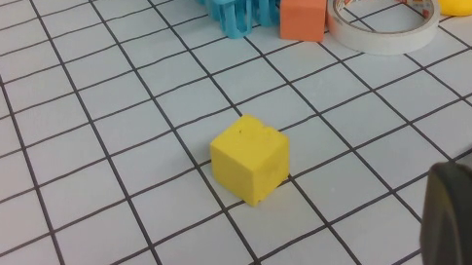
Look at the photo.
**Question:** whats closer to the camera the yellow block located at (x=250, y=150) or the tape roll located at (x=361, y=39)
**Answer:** the yellow block

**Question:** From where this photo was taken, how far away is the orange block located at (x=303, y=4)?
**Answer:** 0.478 metres

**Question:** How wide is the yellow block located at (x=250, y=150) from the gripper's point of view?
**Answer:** 0.050 metres

